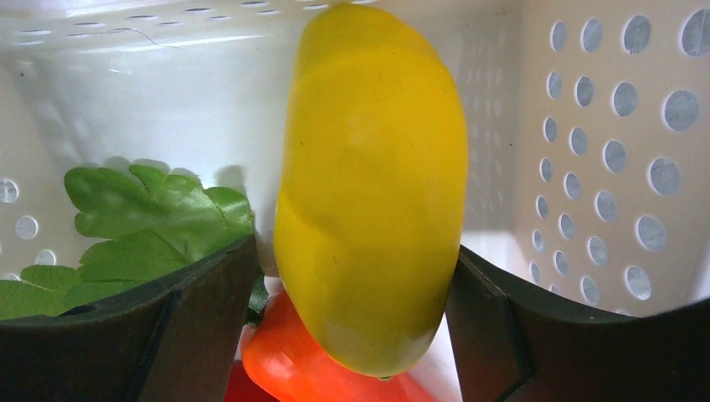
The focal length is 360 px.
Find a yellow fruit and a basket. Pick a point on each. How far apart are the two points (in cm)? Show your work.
Yellow fruit: pixel (373, 190), depth ≈ 9.2 cm
Basket: pixel (144, 81), depth ≈ 13.3 cm
Difference in the image plane ≈ 9.3 cm
Depth difference = 13.3 - 9.2 = 4.1 cm
Distance = sqrt(difference in the image plane^2 + depth difference^2) = sqrt(9.3^2 + 4.1^2) = 10.2 cm
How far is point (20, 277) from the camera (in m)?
0.13
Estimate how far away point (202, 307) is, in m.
0.10
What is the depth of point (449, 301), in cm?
12.5
